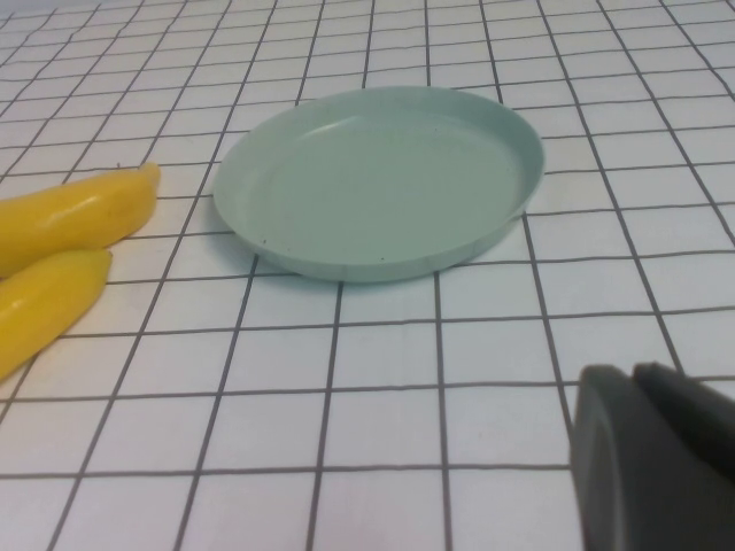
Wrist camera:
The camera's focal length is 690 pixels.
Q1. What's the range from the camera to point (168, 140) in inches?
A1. 20.3 inches.

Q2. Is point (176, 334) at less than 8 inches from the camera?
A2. No.

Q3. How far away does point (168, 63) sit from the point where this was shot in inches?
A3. 25.1 inches.

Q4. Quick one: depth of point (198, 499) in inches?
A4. 10.7 inches.

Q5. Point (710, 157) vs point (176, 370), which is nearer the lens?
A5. Point (176, 370).

